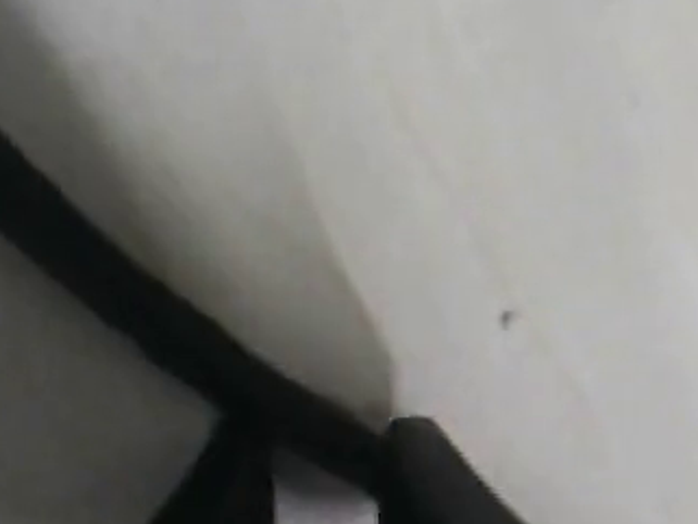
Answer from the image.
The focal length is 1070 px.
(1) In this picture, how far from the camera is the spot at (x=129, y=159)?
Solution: 9.6 centimetres from the camera.
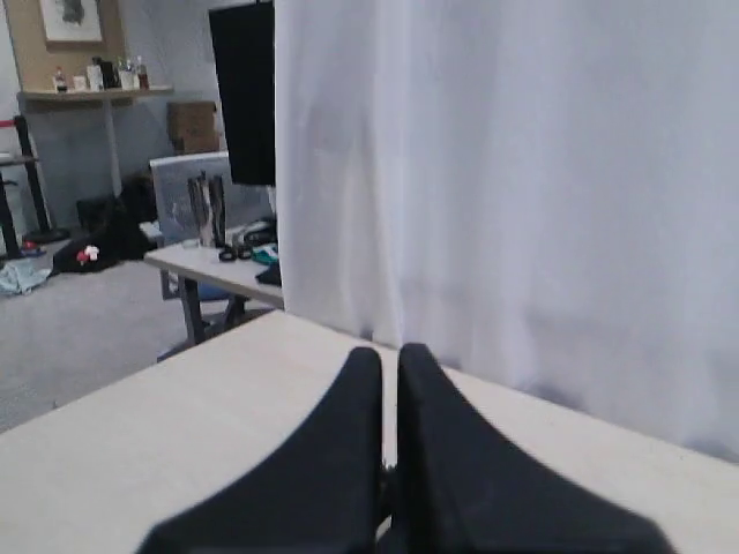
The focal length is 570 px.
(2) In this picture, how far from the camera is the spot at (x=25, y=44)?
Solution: 418.1 centimetres from the camera.
